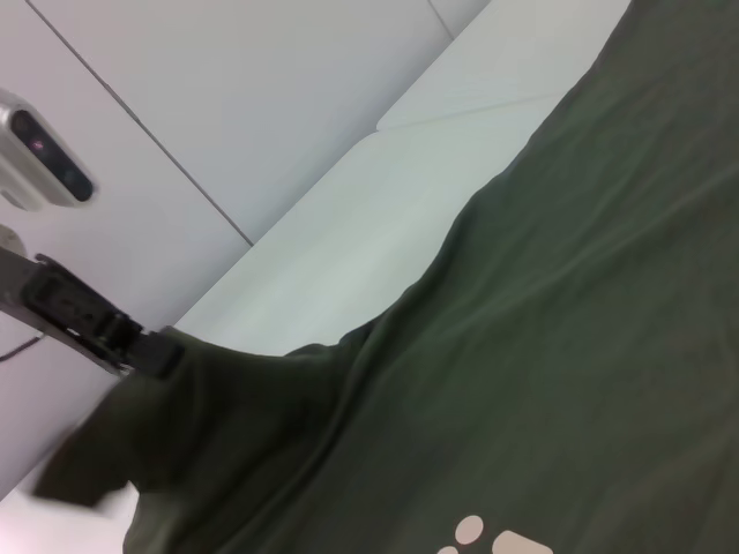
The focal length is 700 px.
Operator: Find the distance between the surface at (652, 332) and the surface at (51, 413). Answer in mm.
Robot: I'd say 650 millimeters.
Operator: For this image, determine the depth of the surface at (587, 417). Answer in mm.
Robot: The camera is 300 millimeters from the surface at (587, 417).
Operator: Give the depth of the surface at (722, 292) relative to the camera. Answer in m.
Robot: Maybe 0.304 meters.
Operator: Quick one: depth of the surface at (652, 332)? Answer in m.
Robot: It's 0.312 meters away.
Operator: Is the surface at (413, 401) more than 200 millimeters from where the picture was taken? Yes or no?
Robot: Yes
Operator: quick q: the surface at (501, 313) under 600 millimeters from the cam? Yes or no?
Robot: Yes
